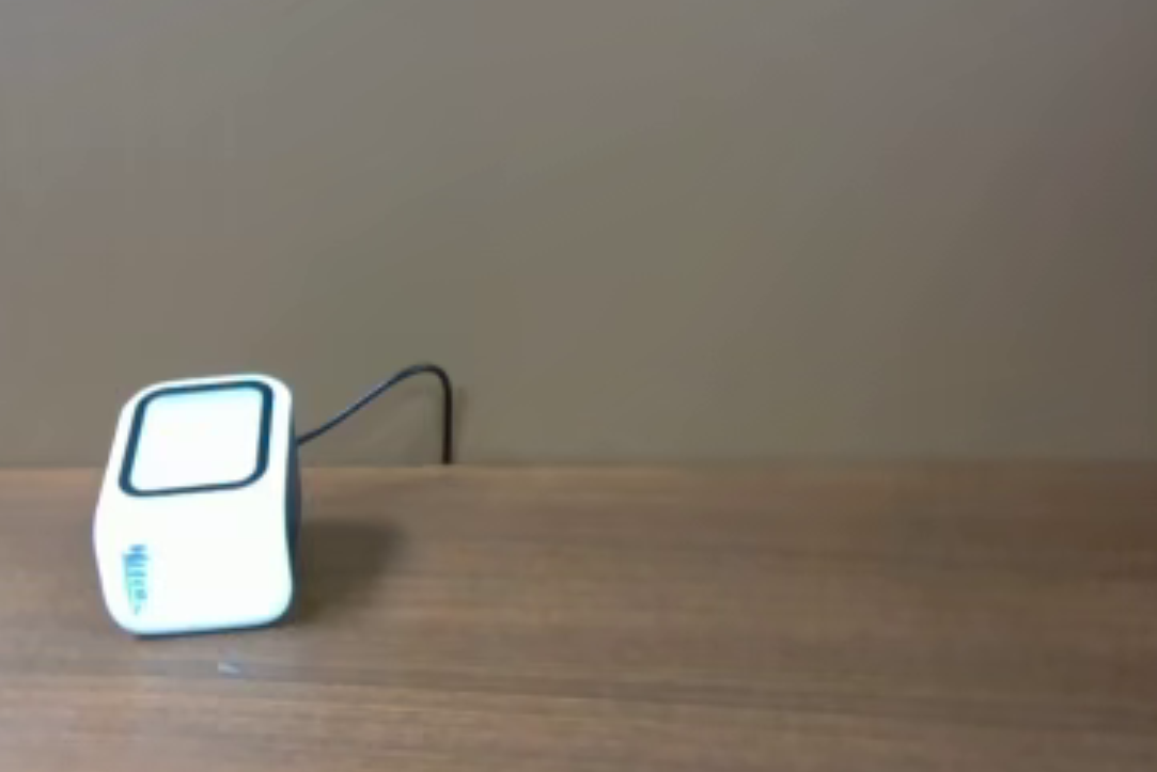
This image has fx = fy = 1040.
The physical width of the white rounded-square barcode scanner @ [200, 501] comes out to 92 millimetres.
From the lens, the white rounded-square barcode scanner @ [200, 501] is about 483 millimetres away.
